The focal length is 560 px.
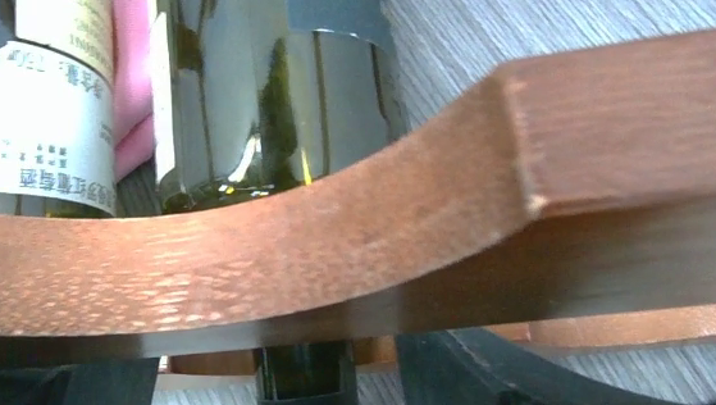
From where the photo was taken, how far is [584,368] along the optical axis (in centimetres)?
18.3

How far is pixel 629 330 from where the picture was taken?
0.545ft

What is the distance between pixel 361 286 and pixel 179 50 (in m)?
0.098

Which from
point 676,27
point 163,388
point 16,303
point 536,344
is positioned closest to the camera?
point 16,303

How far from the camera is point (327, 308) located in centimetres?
6.4

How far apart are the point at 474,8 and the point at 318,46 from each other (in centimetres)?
11.7

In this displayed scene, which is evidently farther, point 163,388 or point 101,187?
point 163,388

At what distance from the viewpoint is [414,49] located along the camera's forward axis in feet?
0.741

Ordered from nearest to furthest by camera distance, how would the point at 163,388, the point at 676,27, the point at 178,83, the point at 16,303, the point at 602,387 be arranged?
the point at 16,303
the point at 602,387
the point at 178,83
the point at 163,388
the point at 676,27

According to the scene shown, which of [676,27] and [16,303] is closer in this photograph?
[16,303]

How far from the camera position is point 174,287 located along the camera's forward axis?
0.065 m

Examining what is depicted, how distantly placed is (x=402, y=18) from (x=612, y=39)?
78mm

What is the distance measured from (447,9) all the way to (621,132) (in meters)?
0.197

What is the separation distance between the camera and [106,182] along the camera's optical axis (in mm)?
169

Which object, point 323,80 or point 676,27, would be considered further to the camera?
point 676,27

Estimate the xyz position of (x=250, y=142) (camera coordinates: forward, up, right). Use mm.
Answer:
(126, 14, -25)

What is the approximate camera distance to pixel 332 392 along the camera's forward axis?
0.139m

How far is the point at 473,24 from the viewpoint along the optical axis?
0.228 metres

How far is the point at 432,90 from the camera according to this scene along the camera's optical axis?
219mm

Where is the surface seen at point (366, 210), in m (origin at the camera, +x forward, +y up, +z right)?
(0.063, -0.001, 0.001)

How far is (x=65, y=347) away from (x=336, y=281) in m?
0.038

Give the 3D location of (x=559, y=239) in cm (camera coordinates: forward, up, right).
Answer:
(5.2, -0.3, 1.8)

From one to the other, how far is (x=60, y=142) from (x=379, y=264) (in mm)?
128
